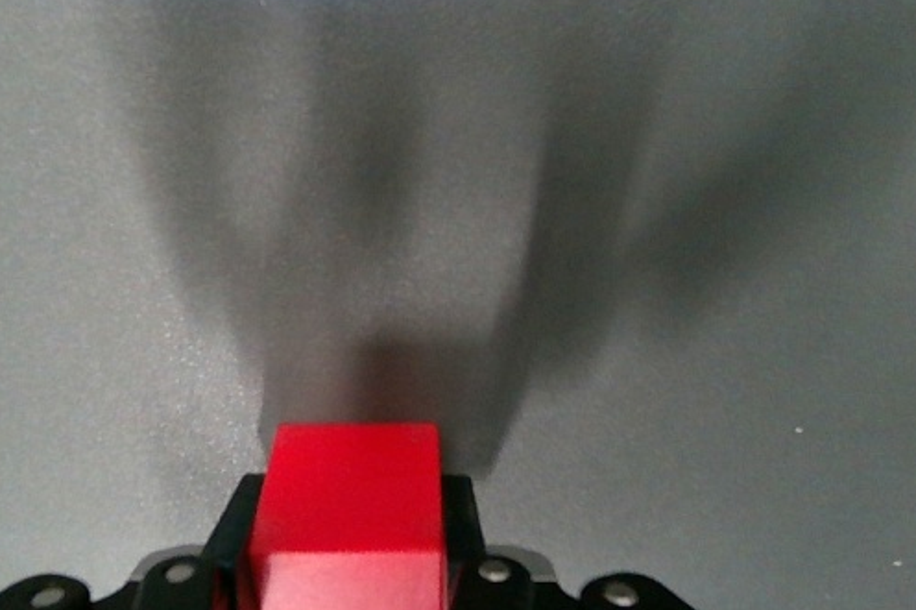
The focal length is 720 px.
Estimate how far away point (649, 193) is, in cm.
13.4
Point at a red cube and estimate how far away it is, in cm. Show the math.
Pixel: (348, 538)
Opposite edges: (252, 546), (444, 546)
Span in the image = 444 − 252 = 192 px
Real span ≈ 3.5 cm
Depth = focal length × real span / span in the image = 720 × 3.5 / 192 = 13.1 cm
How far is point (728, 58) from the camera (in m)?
0.12
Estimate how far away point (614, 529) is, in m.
0.18
